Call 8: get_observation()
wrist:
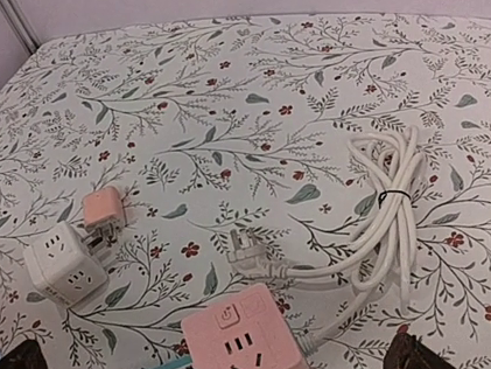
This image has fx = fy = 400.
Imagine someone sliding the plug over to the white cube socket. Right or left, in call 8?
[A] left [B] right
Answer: A
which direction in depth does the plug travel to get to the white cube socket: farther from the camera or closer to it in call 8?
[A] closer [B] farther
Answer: B
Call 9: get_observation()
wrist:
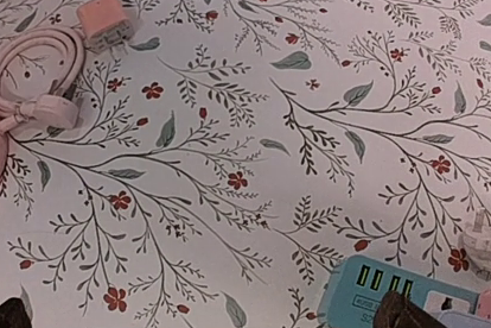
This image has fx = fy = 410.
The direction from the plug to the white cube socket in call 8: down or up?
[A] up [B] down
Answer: A
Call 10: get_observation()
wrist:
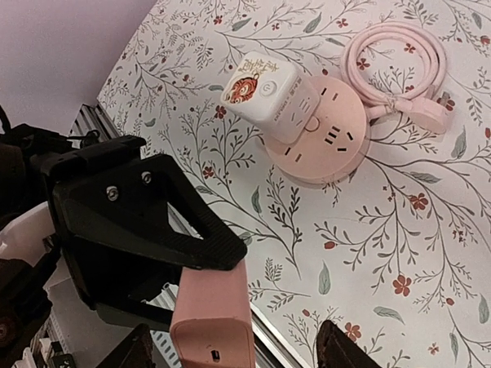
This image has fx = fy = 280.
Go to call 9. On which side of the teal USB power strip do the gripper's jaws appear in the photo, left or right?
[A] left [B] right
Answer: A
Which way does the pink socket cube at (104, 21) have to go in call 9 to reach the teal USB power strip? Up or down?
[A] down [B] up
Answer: A
